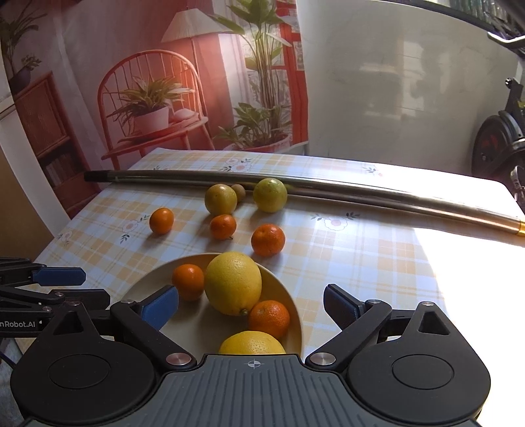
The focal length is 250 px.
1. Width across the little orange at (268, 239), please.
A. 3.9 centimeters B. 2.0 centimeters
A
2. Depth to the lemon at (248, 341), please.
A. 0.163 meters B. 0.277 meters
A
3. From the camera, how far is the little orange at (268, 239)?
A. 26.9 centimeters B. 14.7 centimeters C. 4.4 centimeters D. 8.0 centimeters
A
